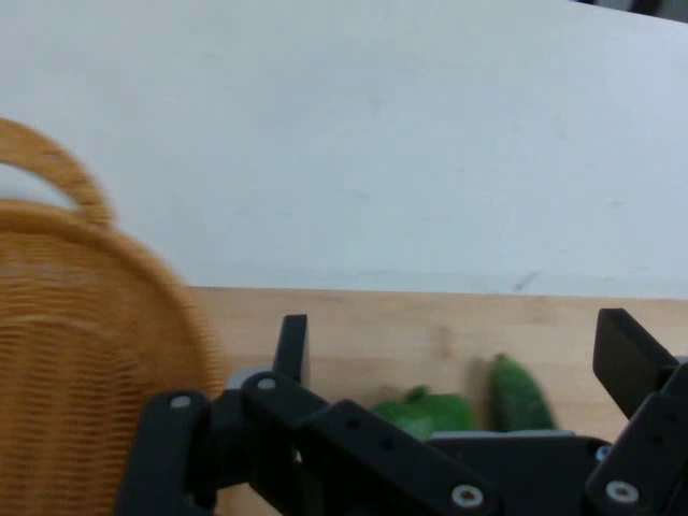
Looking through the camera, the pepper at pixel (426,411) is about 33.5 cm away.
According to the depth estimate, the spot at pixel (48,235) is 37.6 cm from the camera.
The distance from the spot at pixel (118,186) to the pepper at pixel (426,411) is 27.0 cm.
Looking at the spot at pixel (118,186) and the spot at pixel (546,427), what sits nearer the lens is the spot at pixel (546,427).
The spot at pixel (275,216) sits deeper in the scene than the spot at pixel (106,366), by 6.4 cm.
